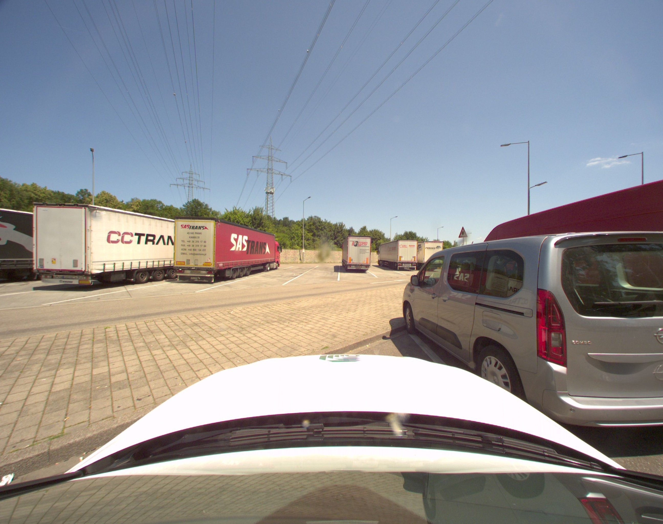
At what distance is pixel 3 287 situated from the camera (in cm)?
1248

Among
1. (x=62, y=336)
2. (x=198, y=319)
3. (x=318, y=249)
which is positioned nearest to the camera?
(x=62, y=336)

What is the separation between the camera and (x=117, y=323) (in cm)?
533

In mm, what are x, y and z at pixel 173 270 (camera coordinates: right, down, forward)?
(-11398, 682, 17381)

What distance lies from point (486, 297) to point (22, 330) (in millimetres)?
8928

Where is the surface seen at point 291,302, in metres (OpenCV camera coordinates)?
(-1.44, 1.34, 8.09)

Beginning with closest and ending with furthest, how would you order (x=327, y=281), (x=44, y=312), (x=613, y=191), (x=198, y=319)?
(x=613, y=191) → (x=198, y=319) → (x=44, y=312) → (x=327, y=281)

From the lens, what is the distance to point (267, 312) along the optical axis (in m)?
6.65

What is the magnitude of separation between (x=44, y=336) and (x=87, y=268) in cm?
950

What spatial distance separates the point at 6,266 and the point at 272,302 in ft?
53.8

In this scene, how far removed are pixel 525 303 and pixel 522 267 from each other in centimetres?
33

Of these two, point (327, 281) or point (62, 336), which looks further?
point (327, 281)

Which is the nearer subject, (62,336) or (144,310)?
(62,336)

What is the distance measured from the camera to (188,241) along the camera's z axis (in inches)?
594

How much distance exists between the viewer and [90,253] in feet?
37.9

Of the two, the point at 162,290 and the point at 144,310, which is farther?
the point at 162,290

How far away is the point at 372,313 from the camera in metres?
6.59

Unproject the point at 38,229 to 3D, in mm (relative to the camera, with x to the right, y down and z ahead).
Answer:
(-13648, -1407, 11388)

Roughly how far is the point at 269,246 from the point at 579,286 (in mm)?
25930

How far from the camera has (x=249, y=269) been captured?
2110 centimetres

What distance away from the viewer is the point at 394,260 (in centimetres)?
3375

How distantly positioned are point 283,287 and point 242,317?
806 cm

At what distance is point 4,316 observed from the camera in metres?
7.00
